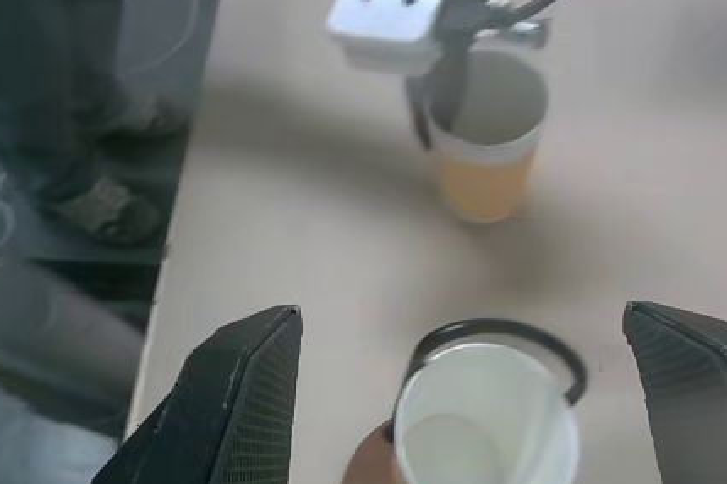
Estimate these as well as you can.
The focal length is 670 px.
What width must the gripper clear to close on the cup at pixel (482, 149)? Give it in centimetres.
6 cm
What is the true length of the cup at pixel (482, 149), not its size in pixels? Give it in centimetres.
10 cm
